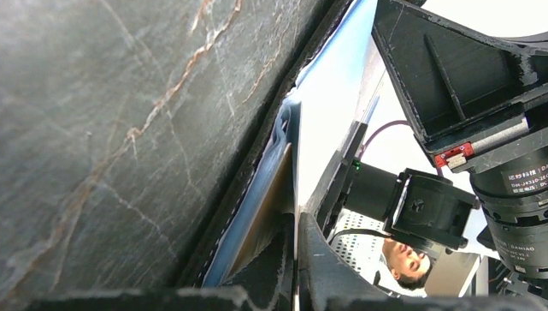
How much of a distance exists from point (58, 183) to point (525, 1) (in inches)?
26.01

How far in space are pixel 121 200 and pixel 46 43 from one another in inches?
1.11

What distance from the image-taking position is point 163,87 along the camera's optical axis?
62 mm

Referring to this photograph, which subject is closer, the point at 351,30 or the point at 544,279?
the point at 351,30

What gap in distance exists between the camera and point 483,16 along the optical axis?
552mm

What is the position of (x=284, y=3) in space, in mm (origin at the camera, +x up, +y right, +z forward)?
(39, 3, 99)

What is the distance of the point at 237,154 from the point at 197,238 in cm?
2.5

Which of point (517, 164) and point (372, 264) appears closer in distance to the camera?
point (517, 164)

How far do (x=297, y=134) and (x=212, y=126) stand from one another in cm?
4.0

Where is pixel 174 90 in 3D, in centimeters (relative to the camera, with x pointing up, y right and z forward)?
(1.1, -1.7, 6.5)

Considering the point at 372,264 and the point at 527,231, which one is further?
the point at 372,264

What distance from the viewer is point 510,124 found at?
0.584ft

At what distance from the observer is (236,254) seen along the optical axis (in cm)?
10.3

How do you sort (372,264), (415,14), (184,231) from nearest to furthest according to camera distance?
1. (184,231)
2. (415,14)
3. (372,264)

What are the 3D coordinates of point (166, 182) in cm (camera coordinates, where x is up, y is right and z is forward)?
(-0.5, -2.1, 7.3)

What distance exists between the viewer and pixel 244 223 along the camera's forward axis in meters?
0.104

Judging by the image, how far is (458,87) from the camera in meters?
0.194

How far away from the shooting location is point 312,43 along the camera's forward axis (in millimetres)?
129

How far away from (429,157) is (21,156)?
0.190 metres

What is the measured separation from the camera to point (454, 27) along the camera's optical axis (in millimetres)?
184

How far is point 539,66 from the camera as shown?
0.592 ft

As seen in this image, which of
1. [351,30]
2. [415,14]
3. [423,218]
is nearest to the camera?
[351,30]

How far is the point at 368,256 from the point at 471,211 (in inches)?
15.49
